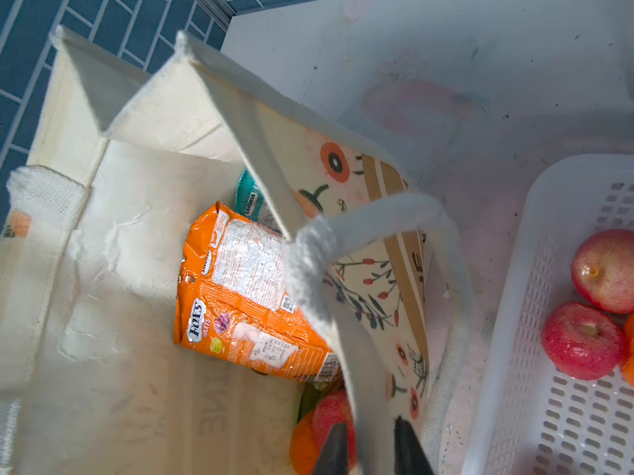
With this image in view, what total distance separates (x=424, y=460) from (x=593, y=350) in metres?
0.23

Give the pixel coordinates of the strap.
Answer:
(376, 213)

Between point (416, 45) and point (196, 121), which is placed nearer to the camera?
point (196, 121)

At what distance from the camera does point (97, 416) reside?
9.70 inches

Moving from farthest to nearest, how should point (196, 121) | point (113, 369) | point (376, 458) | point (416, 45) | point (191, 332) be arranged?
point (416, 45)
point (191, 332)
point (113, 369)
point (196, 121)
point (376, 458)

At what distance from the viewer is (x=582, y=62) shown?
31.4 centimetres

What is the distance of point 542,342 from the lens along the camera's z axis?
25.5 centimetres

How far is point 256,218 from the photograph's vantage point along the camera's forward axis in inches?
10.80

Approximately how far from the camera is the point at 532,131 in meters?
0.33

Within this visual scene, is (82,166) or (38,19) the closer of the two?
(82,166)

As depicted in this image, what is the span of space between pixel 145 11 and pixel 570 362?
820 mm

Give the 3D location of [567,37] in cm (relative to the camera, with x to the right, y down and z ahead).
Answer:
(27.8, -20.8, 32.9)

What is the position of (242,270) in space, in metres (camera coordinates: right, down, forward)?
(-0.057, 0.026, 0.269)

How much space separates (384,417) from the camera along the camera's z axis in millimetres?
87

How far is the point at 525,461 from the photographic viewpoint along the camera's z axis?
25.2 centimetres

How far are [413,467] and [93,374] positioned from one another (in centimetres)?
25.9

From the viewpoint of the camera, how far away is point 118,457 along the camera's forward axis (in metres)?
0.25

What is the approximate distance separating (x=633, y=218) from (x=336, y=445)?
0.28 meters
